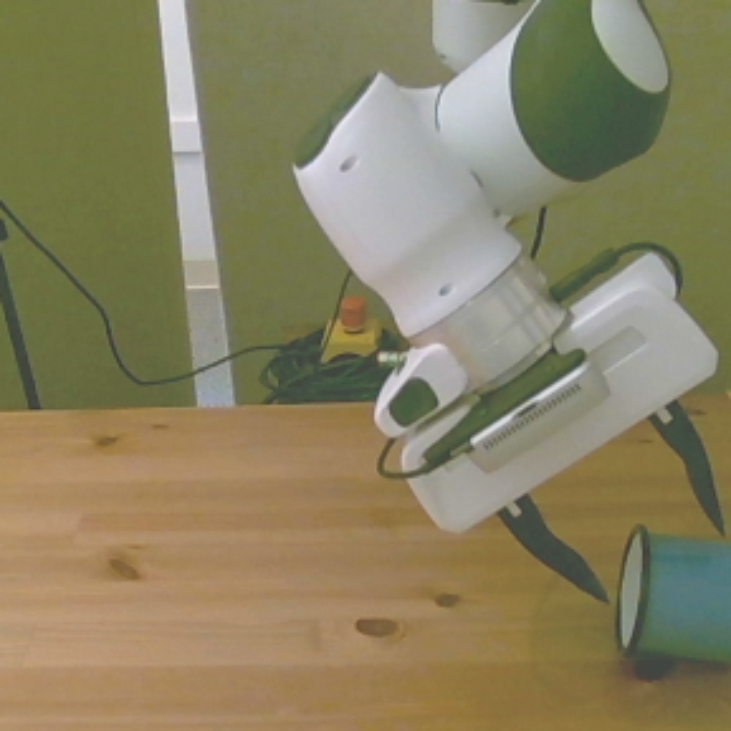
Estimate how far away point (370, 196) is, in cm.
53.9
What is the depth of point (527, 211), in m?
0.604
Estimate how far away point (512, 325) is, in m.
0.559
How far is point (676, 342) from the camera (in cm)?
57.1
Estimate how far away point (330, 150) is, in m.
0.540
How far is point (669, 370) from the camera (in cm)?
57.8
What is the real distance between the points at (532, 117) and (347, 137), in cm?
10.1
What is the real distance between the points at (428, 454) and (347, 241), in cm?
14.2
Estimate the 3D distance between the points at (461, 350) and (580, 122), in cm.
13.6
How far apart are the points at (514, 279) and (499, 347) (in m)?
0.039
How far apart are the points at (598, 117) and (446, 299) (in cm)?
12.3
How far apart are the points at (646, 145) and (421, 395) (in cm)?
18.7
